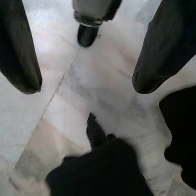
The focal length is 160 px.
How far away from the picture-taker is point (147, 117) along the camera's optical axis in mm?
665

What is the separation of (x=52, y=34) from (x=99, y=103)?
1.008 ft

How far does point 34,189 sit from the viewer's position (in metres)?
0.640

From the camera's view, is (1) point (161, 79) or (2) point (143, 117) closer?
(1) point (161, 79)

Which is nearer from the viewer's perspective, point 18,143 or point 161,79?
point 161,79

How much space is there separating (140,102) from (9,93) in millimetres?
503

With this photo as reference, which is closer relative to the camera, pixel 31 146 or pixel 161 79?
pixel 161 79

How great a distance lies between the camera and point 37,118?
0.607 metres

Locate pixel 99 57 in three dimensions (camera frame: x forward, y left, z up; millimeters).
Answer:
(607, -6, 149)

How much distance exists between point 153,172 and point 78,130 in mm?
371

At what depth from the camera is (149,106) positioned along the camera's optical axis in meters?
0.660

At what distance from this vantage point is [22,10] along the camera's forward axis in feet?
0.273

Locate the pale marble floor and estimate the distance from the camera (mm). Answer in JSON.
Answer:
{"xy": [3, 135], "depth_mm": 599}

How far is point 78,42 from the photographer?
0.590 m

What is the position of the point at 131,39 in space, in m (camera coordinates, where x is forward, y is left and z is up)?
(0.611, -0.122, 0.217)

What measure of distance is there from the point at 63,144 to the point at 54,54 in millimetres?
345

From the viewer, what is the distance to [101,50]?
603mm

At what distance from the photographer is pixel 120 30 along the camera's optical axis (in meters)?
0.602
